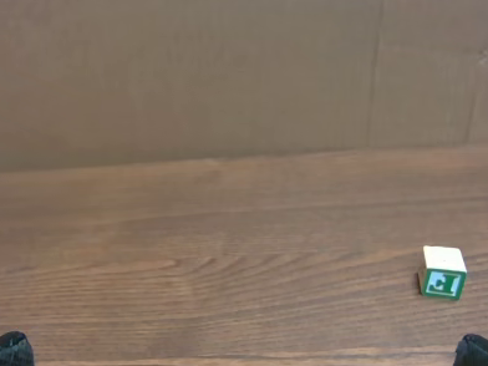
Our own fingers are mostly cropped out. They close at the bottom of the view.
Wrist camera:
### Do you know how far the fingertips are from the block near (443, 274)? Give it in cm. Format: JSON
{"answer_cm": 27.9}

